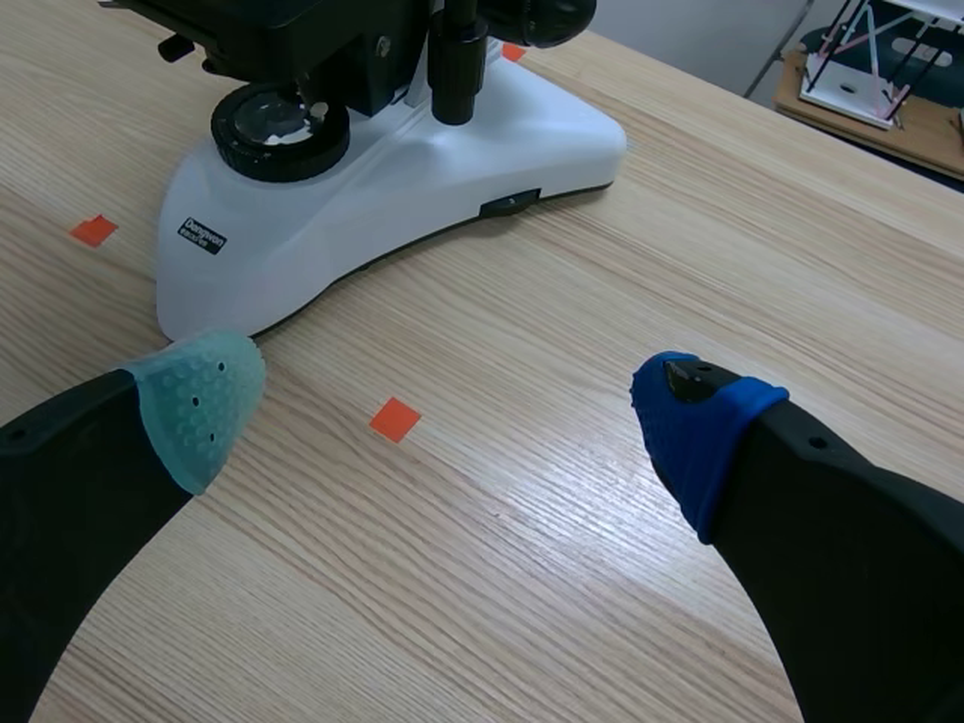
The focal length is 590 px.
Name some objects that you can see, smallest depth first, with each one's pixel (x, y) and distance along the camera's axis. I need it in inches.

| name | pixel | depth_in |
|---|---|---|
| white microscope | [360, 131] | 12.0 |
| orange tape square | [395, 419] | 12.2 |
| orange tape square | [92, 232] | 13.5 |
| white metal stand | [869, 98] | 40.5 |

